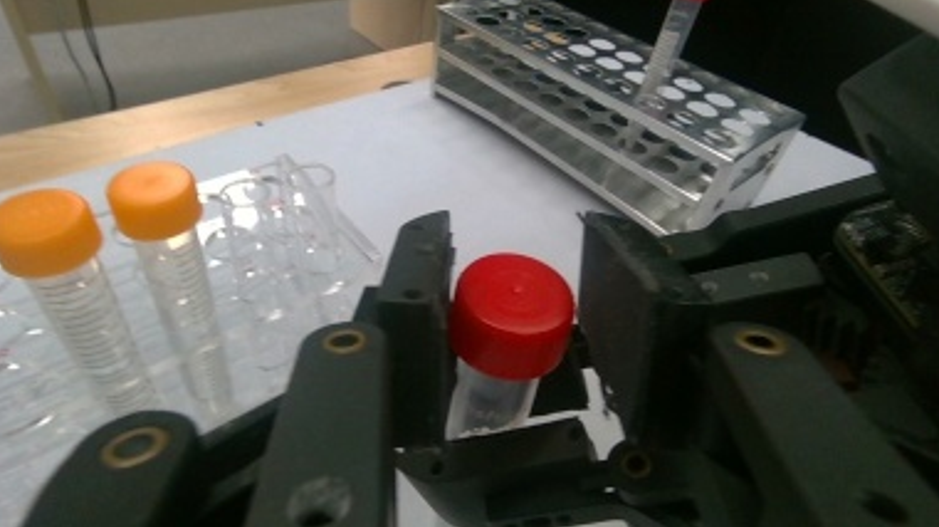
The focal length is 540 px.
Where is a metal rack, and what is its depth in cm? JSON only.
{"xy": [675, 149], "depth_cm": 31.9}
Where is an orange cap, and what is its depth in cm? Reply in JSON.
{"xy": [40, 231], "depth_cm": 12.0}
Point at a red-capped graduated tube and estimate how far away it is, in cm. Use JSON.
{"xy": [515, 300], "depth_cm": 9.5}
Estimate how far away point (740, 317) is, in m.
0.115
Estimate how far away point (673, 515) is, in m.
0.093
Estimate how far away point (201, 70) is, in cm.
185.8
